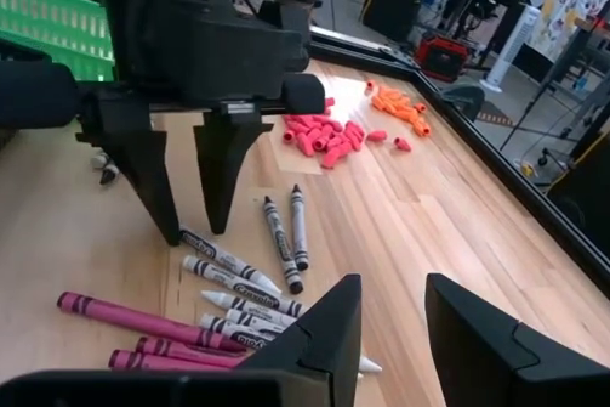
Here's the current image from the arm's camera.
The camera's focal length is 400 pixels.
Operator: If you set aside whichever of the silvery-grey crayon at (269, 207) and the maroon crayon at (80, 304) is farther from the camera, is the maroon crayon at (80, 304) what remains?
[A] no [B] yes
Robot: B
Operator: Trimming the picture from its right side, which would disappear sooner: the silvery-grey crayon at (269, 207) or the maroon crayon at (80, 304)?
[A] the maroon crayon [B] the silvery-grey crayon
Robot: B
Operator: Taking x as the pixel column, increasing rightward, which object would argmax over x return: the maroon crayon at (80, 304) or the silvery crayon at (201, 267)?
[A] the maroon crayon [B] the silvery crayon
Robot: B
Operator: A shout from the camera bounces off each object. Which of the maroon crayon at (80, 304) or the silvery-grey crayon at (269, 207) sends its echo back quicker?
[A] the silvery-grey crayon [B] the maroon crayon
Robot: B
